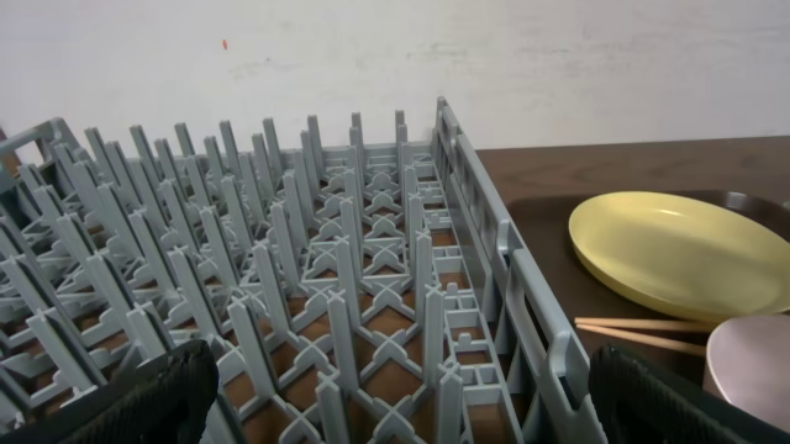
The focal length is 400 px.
Relative to the gripper, the yellow plate at <675, 252> is on the right.
Relative to the gripper, the brown tray at <588, 300> is on the right.
Relative to the gripper, the dish rack at <226, 248> is on the left.
For the fingertips to be even with the yellow plate at <675, 252>, the arm must advance 0.256 metres.
